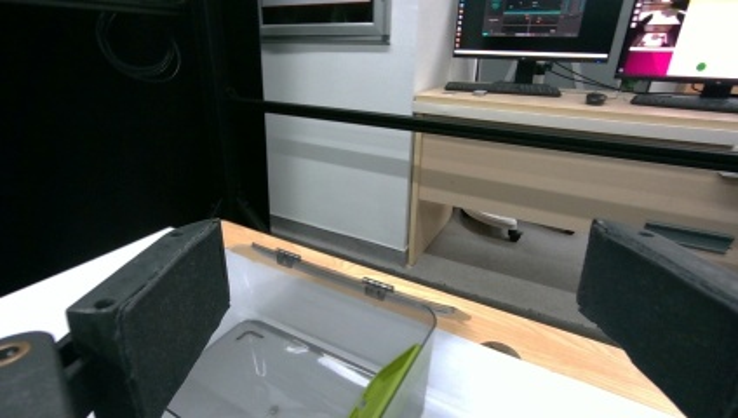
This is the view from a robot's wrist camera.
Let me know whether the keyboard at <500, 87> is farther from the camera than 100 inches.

no

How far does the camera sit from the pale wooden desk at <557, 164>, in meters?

1.246 meters or so.

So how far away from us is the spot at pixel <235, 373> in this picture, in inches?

It's roughly 14.3 inches from the lens.

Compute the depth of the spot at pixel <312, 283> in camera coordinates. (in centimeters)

The spot at pixel <312, 283> sits about 37.2 centimeters away.

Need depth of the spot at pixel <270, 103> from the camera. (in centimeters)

Close to 134.5 centimeters.

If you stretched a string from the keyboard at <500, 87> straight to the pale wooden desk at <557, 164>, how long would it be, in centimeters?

I'd say 38.6 centimeters.

